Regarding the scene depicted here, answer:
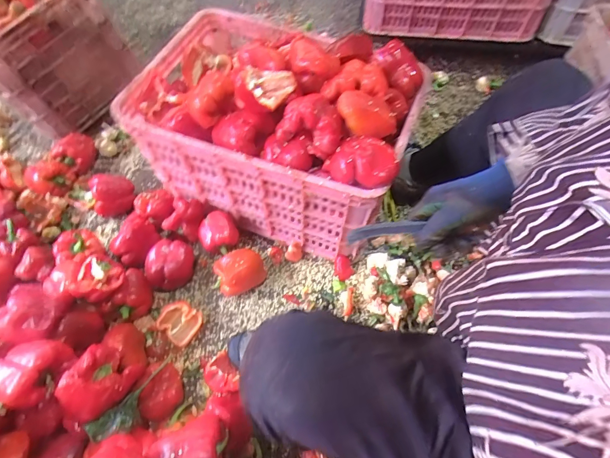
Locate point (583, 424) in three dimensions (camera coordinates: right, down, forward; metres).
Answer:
(0.121, 0.085, 0.153)

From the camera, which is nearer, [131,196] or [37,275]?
[37,275]

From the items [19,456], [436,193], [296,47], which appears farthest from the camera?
[296,47]

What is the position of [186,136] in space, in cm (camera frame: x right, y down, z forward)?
(-20.5, -16.0, 60.2)

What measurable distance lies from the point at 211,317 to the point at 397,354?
533mm

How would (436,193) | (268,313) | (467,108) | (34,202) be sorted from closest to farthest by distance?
1. (436,193)
2. (268,313)
3. (34,202)
4. (467,108)

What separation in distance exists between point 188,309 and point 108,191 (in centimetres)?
36.5

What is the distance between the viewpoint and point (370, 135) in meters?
0.590

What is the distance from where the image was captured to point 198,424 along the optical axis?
0.531 m

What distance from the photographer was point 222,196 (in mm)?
761

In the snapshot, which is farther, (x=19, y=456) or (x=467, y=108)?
(x=467, y=108)

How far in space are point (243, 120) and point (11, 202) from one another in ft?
2.117

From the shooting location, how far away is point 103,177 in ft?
2.701

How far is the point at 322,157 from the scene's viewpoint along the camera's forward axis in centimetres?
58.4

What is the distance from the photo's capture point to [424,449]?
0.256 meters

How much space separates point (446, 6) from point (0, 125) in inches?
56.71

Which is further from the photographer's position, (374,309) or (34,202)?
(34,202)

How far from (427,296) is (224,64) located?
0.676 m

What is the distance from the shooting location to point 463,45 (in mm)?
1192

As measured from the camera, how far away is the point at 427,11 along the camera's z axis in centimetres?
113.8

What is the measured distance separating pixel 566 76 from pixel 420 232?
325mm

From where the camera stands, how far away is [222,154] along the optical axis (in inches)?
23.58

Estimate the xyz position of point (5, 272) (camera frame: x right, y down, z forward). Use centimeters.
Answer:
(-63.2, 9.2, 73.5)
